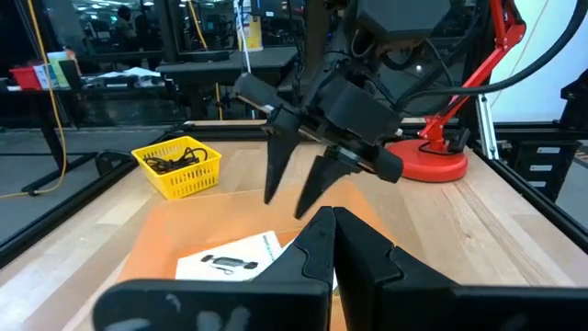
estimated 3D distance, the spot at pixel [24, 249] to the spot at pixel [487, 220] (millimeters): 637
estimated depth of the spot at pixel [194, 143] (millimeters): 597
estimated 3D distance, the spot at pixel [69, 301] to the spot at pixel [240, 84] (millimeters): 297
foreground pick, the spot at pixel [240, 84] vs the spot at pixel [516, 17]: spot at pixel [240, 84]
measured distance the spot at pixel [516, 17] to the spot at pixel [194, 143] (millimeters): 638
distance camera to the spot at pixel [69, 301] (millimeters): 317
